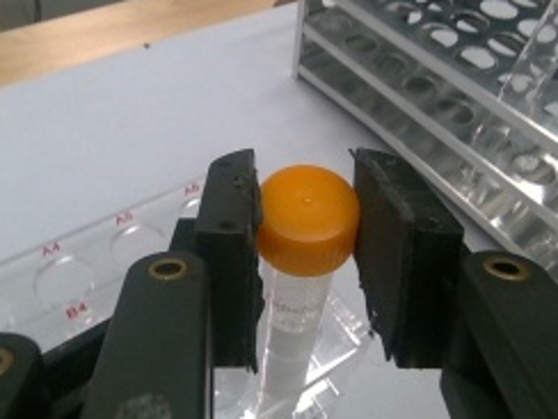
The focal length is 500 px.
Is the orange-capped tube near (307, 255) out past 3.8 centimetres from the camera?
yep

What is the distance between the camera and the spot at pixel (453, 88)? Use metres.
0.247 metres or so.

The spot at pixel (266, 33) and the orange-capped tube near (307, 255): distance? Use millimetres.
I get 307 millimetres.

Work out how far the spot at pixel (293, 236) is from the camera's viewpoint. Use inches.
Its depth is about 3.4 inches.

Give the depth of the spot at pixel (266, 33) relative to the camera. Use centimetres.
The spot at pixel (266, 33) sits about 36.1 centimetres away.

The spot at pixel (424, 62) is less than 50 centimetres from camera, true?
yep

